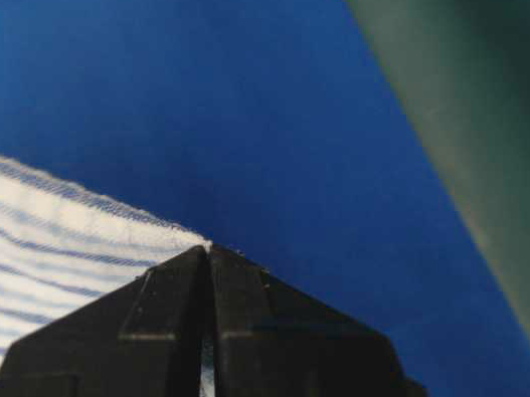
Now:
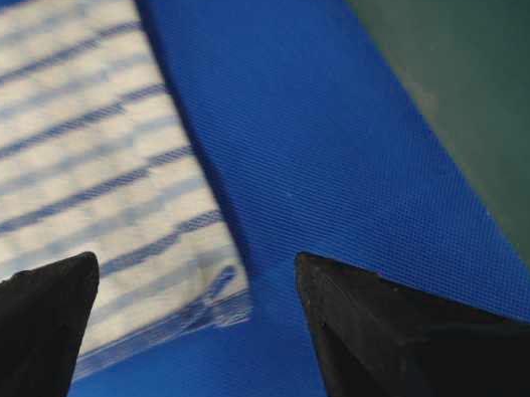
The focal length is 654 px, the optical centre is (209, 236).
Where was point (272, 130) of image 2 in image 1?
[382, 243]
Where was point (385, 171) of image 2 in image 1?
[461, 284]
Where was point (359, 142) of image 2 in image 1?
[444, 260]
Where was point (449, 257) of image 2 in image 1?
[503, 352]
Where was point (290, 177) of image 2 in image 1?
[392, 278]
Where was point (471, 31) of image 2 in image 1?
out of view
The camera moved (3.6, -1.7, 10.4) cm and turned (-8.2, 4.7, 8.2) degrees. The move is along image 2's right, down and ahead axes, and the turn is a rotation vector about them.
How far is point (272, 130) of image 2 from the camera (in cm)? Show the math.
Same point in image 1: (382, 243)
Lens distortion: small
Corrected for the turn = (382, 243) rotated by (8.2, -4.7, -8.2) degrees = (320, 129)
Disparity in x = 320 - 272 = 48 px
Pixels from centre = 320 - 209 = 111 px
Depth = (focal length * move right - pixels from centre * move ahead) / disparity = (654 * 3.6 - 111 * 10.4) / 48 = (2354.4 - 1154.4) / 48 = 1200 / 48 = 25.0 cm
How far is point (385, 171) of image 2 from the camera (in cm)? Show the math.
Same point in image 1: (461, 284)
Lens distortion: small
Corrected for the turn = (461, 284) rotated by (8.2, -4.7, -8.2) degrees = (400, 159)
Disparity in x = 400 - 385 = 15 px
Pixels from centre = 400 - 209 = 191 px
Depth = (focal length * move right - pixels from centre * move ahead) / disparity = (654 * 3.6 - 191 * 10.4) / 15 = (2354.4 - 1986.4) / 15 = 368 / 15 = 24.5 cm
